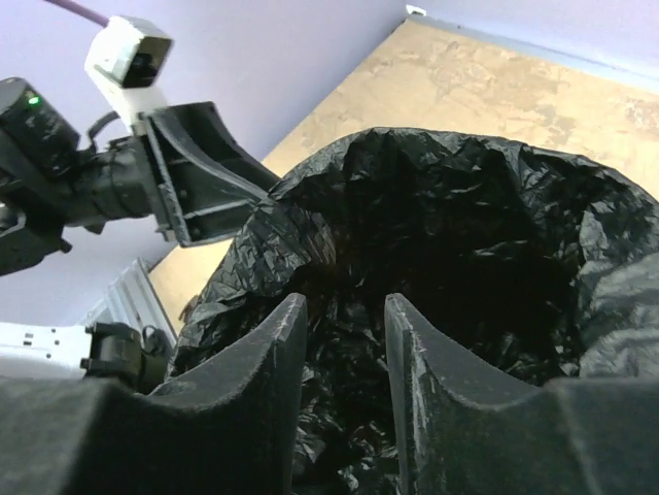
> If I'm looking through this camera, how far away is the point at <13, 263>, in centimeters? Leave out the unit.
38.3
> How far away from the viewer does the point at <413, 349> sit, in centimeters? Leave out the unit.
9.4
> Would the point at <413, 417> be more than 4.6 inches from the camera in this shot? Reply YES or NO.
NO
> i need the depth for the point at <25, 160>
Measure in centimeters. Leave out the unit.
32.4
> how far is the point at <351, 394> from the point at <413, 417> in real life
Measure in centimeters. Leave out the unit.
27.8
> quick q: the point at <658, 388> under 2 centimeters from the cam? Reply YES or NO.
NO
